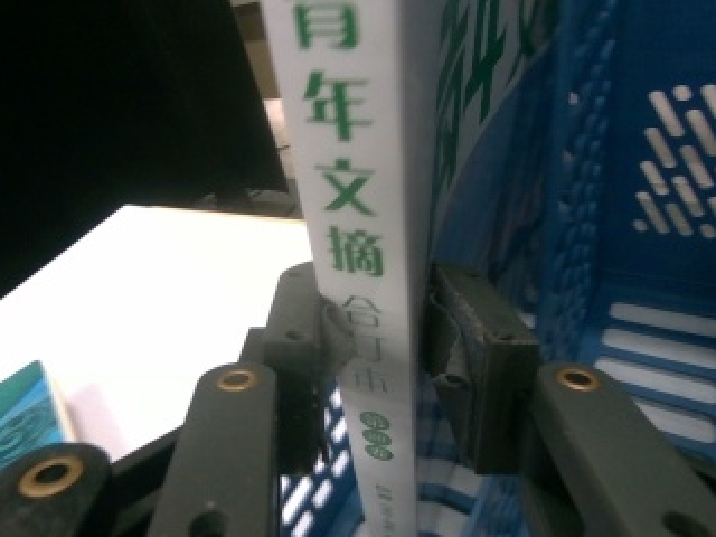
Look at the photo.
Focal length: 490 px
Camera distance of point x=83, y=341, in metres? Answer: 0.427 metres
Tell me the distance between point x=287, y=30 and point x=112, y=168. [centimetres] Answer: 155.0 centimetres
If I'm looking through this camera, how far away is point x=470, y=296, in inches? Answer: 3.4 inches
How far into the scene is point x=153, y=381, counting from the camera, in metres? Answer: 0.367 metres
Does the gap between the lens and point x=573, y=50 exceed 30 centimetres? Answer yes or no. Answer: No
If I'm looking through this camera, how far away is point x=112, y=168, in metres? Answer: 1.406 metres
